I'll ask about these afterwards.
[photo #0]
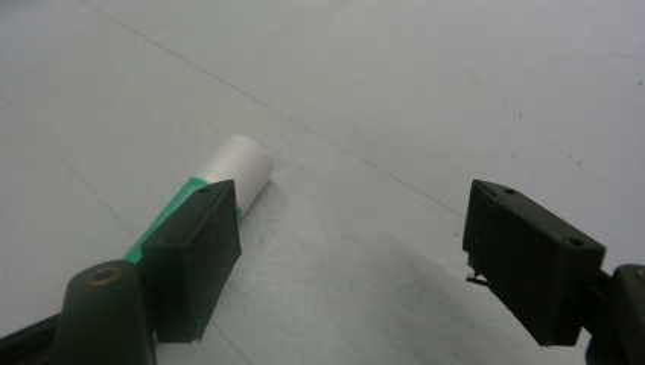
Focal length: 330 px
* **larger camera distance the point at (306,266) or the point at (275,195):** The point at (275,195)
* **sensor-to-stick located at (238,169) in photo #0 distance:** 13.2 centimetres
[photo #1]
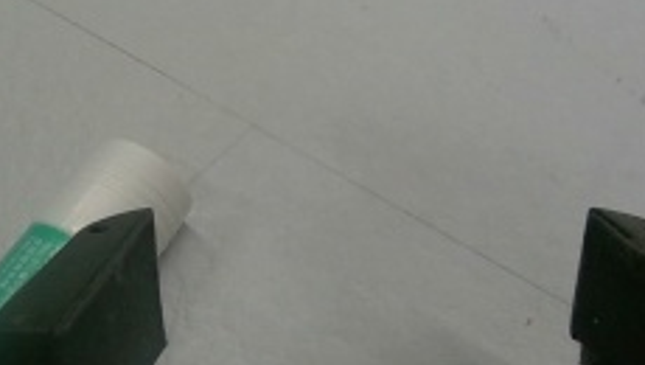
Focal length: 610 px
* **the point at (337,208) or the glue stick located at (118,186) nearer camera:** The glue stick located at (118,186)
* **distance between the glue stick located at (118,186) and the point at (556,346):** 10.0 centimetres
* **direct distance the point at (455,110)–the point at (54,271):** 12.6 centimetres
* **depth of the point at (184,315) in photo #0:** 6.7 centimetres
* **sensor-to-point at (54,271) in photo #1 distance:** 7.5 centimetres
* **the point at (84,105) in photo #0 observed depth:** 19.9 centimetres
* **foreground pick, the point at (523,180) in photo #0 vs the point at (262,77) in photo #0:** The point at (523,180) in photo #0
